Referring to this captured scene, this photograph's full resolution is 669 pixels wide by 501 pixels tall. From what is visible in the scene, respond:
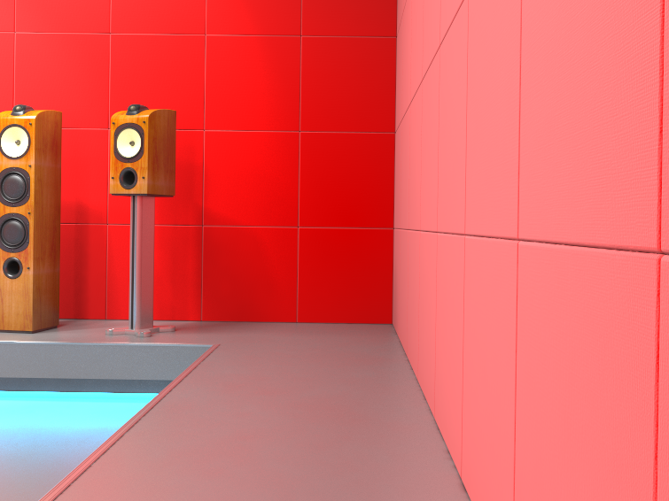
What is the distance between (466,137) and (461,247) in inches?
9.1

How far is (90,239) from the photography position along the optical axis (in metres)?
4.12

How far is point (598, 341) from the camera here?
741 millimetres

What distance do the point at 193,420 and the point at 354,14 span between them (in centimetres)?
264

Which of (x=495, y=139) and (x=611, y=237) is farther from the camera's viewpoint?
(x=495, y=139)

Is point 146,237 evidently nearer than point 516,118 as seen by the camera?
No

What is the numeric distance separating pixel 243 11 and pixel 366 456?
2911 millimetres

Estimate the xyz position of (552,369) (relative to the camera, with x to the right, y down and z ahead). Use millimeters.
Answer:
(251, 137, 906)

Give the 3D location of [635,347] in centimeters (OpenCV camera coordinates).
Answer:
(25, 8, 64)

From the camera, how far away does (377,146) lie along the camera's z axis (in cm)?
408

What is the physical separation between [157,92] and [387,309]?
165 centimetres

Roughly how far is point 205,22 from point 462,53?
8.92ft

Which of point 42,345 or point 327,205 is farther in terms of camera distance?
point 327,205

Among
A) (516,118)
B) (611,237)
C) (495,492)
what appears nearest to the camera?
(611,237)

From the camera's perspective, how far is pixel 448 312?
6.03 ft

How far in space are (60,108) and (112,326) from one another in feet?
3.89

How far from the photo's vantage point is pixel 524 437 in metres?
1.05

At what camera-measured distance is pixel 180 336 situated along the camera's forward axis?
3568 millimetres

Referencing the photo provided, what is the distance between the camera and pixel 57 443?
8.96ft

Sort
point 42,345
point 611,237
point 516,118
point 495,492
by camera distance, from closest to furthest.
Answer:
point 611,237
point 516,118
point 495,492
point 42,345

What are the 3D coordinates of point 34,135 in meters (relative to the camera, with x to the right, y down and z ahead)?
(-1.36, -0.52, 3.56)

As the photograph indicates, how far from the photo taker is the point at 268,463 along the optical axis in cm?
171

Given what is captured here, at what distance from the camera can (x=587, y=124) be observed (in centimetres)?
78
